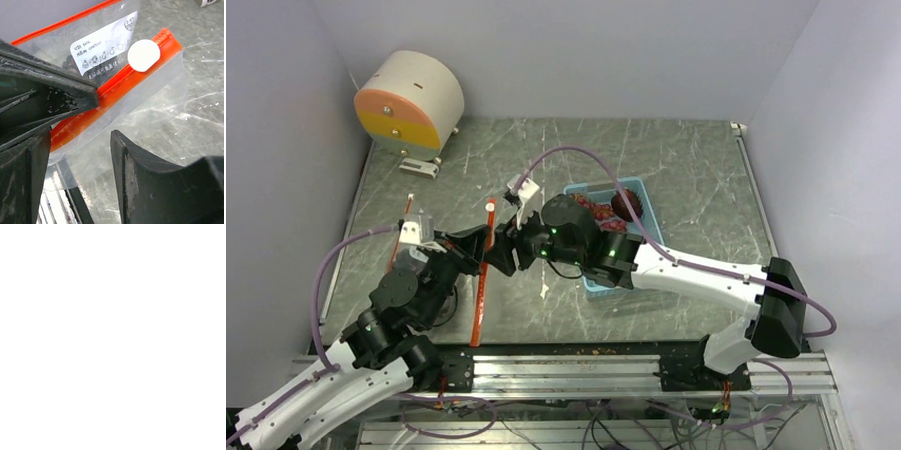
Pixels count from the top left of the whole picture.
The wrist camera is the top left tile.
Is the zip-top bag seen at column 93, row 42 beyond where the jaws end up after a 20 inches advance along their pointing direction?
no
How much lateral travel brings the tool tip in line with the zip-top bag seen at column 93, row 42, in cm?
Approximately 1.3 centimeters right.
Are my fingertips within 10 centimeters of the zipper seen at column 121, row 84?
yes
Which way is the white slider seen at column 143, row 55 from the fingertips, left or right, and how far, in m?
Just about 0.031 meters right.
